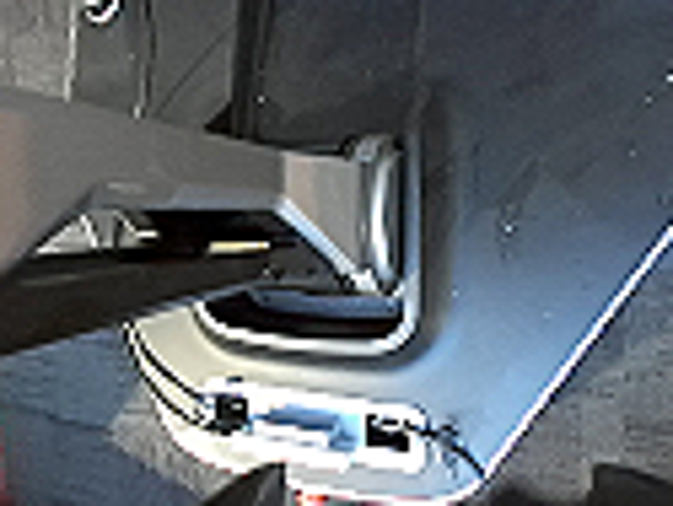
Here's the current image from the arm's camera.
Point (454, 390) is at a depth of 0.386 metres.
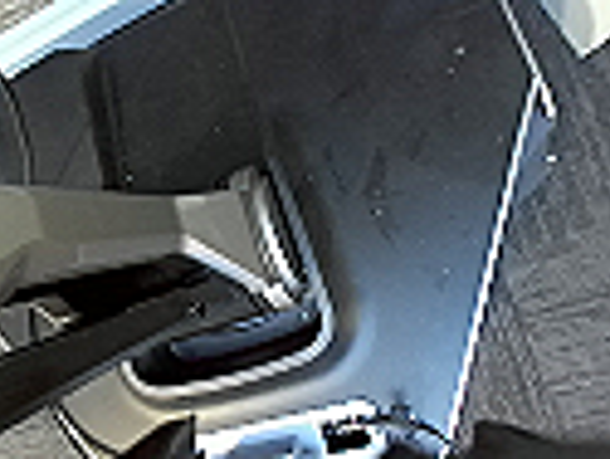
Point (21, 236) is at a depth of 0.132 metres.
